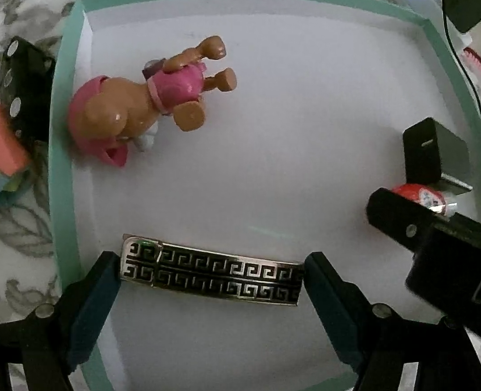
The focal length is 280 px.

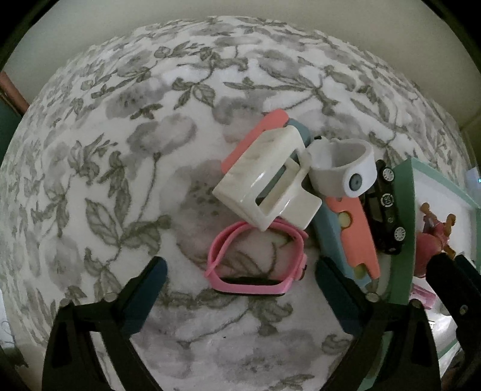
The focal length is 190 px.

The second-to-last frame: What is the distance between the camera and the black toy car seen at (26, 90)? The camera's distance to the black toy car seen at (26, 90) comes out to 9.9 centimeters.
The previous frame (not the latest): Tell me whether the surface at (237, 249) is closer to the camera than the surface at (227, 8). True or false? true
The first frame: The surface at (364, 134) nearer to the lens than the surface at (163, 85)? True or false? false
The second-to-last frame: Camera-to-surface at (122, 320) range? From where the picture was taken, the surface at (122, 320) is about 11.5 centimeters away.
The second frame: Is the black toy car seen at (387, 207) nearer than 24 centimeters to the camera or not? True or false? true
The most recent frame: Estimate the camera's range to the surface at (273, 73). The surface at (273, 73) is at a depth of 16.0 centimeters.
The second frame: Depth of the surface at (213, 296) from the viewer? The depth of the surface at (213, 296) is 11.4 centimeters.
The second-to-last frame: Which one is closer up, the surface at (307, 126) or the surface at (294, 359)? The surface at (307, 126) and the surface at (294, 359) differ in depth, and the closer of them is the surface at (294, 359).
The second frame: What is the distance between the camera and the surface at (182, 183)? In camera coordinates, the surface at (182, 183) has a depth of 13.3 centimeters.
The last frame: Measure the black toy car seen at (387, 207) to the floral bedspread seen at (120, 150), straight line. The distance of the black toy car seen at (387, 207) from the floral bedspread seen at (120, 150) is about 22.7 centimeters.
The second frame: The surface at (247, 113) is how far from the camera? The surface at (247, 113) sits 14.8 centimeters from the camera.
